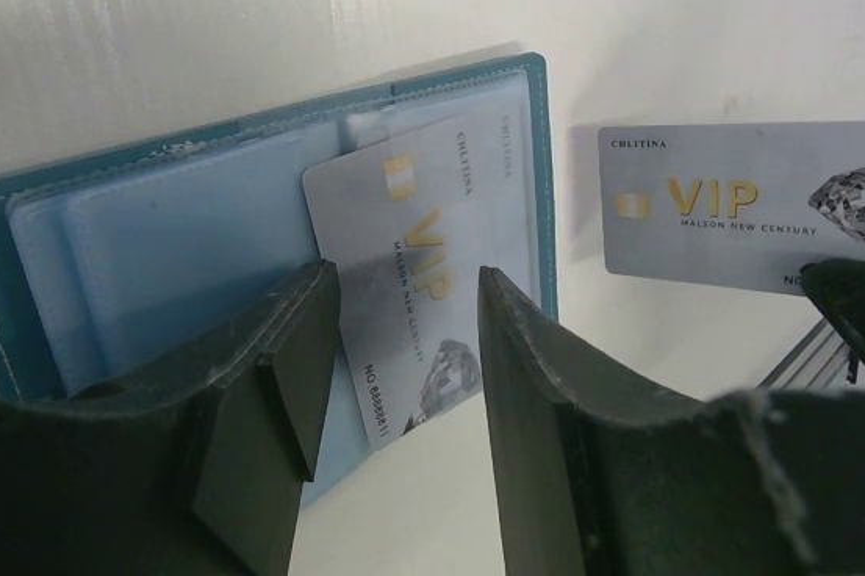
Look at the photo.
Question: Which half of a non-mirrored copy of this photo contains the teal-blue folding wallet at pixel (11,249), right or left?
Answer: left

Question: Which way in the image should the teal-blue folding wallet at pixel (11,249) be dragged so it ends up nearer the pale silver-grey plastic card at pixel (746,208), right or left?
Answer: right

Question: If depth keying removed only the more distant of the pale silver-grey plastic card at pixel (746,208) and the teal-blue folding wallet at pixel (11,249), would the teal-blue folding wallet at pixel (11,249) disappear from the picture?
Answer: no

